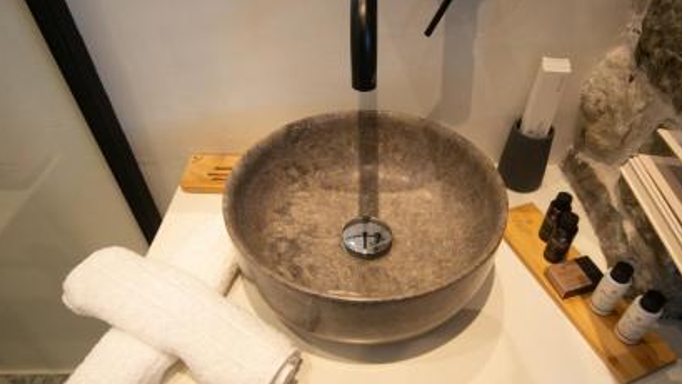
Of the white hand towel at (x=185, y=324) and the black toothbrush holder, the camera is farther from the black toothbrush holder.
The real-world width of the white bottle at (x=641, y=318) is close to 1.2 inches.
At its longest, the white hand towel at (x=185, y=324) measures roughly 9.3 inches.
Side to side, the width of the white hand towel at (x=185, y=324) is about 2.9 inches.
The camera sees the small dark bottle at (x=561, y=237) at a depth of 26.3 inches.
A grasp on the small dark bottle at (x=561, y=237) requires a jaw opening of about 1.0 inches.
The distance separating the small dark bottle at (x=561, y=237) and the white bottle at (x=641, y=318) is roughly 5.2 inches.
